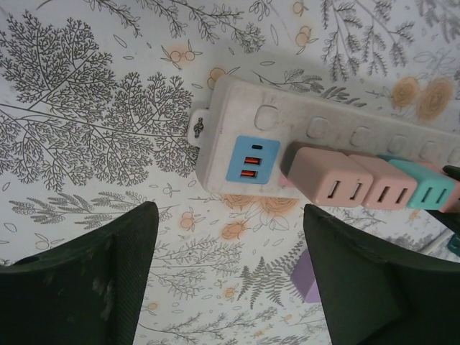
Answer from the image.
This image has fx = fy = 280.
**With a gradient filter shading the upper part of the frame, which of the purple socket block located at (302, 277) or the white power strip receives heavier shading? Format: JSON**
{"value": "the white power strip"}

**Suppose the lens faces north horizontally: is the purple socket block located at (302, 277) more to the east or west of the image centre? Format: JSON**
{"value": "east"}

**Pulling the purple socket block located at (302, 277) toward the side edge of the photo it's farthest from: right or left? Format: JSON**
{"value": "left"}

